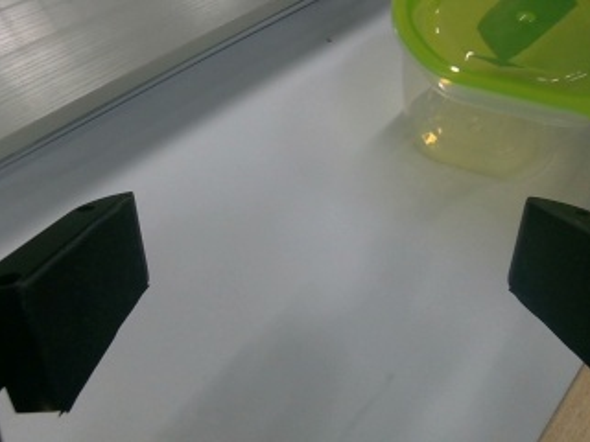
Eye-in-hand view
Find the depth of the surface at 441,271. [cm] Approximately 16.0 cm.
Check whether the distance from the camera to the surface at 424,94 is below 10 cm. Nope.
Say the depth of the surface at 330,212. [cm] Approximately 17.8 cm.
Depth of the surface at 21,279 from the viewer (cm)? Approximately 6.2 cm.
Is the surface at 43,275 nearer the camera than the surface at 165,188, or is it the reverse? The surface at 43,275.
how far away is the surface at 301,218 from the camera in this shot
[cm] Approximately 17.6 cm.
